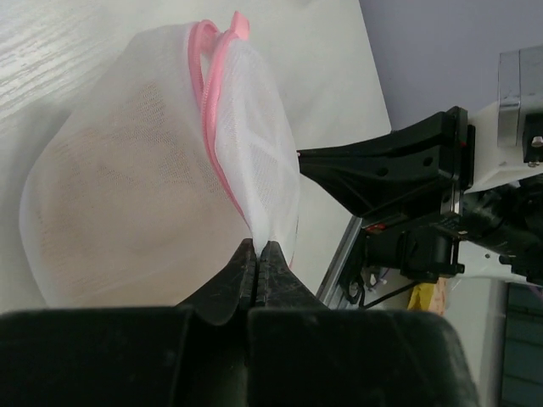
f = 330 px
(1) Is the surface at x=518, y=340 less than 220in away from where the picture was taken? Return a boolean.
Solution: true
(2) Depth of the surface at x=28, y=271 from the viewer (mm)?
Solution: 192mm
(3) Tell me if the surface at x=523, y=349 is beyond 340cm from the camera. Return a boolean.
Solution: false
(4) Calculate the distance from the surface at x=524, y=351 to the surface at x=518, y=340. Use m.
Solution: 0.072m
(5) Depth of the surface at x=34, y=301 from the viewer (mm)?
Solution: 195mm
